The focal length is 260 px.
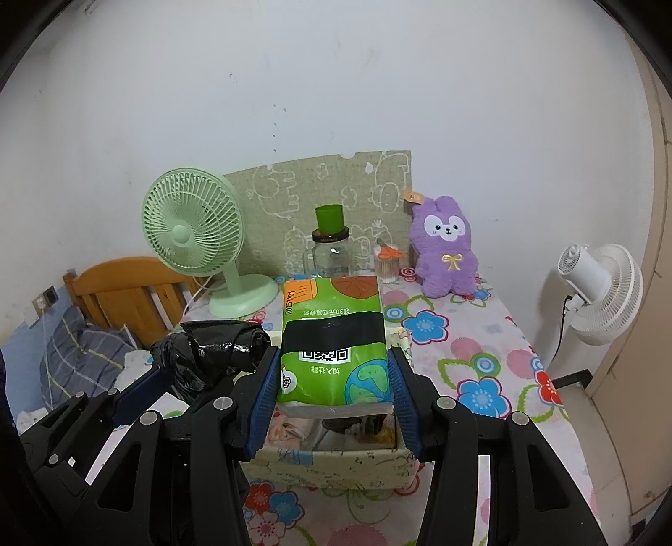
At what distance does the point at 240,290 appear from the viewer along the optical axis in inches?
22.22

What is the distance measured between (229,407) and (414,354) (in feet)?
1.108

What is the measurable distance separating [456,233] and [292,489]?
1.664 feet

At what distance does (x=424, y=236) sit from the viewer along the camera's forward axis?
0.492 metres

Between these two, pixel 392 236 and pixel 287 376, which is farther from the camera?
pixel 392 236

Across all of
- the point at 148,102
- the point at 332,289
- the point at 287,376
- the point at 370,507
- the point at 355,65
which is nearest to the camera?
the point at 287,376

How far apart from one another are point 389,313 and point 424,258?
0.134m

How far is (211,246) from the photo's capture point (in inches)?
15.99

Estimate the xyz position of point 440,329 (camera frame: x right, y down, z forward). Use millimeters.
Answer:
(180, 69, 408)

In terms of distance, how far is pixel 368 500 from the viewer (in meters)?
0.191

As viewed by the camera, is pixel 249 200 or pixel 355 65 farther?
pixel 249 200

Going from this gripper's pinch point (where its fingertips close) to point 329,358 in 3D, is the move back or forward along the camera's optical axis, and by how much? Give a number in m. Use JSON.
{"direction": "back", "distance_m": 0.020}

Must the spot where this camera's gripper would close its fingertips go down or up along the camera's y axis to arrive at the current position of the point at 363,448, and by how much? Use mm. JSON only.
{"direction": "down", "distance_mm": 126}

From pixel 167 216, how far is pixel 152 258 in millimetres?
393

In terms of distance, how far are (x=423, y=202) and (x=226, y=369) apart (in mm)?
527

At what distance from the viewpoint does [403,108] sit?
44.4 centimetres

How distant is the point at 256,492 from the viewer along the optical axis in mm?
206

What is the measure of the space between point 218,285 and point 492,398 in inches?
26.59

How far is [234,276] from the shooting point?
548 mm

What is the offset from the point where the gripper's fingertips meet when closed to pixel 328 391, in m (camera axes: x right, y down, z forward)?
(-0.003, 0.006, -0.029)

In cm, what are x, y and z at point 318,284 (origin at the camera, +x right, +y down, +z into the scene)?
(-0.8, -0.2, 13.7)

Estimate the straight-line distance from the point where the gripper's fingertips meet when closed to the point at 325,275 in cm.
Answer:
37.5

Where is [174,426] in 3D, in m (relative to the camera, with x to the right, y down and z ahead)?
(-0.052, 0.045, 0.064)

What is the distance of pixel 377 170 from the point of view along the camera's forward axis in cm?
52.3

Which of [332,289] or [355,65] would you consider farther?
[355,65]

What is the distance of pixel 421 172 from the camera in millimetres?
514

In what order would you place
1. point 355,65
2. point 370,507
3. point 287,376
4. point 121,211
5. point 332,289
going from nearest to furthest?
point 287,376 → point 332,289 → point 370,507 → point 355,65 → point 121,211
